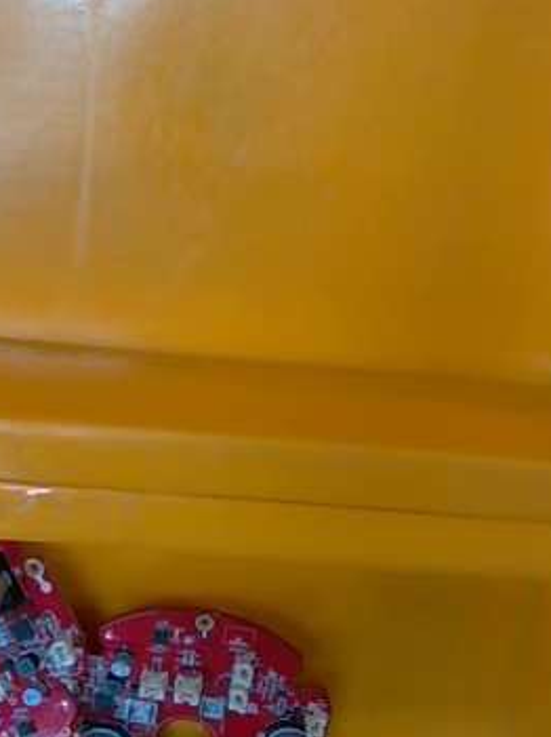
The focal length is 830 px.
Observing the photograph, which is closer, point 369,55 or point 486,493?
point 486,493

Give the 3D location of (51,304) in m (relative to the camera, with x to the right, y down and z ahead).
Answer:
(-0.066, -0.019, 0.242)

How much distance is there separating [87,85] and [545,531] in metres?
0.167

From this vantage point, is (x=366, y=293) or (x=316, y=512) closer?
(x=316, y=512)

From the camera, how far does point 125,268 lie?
241mm

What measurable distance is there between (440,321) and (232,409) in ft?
0.258

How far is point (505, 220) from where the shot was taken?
0.247 m

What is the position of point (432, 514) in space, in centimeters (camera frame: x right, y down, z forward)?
(3.7, 3.5, 19.5)

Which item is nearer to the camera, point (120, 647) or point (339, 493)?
point (339, 493)

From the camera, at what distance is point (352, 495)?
7.57 inches

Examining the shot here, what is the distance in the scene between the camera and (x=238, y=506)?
0.626 ft

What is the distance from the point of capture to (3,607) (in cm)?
24.3

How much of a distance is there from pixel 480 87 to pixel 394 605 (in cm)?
15.9

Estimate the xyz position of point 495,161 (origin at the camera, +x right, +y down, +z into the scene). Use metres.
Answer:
(0.062, -0.058, 0.244)

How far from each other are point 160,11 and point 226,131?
35 mm

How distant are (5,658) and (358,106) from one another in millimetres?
196

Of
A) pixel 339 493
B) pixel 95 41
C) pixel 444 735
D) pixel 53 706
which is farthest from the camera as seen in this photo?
pixel 444 735

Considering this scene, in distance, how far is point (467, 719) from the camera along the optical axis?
282 mm

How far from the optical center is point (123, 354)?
245 millimetres

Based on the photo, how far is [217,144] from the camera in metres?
0.237

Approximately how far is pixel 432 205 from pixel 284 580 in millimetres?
124

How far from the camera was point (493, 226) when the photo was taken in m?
0.247

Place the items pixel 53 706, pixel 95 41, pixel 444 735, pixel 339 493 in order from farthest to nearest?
pixel 444 735 → pixel 53 706 → pixel 95 41 → pixel 339 493
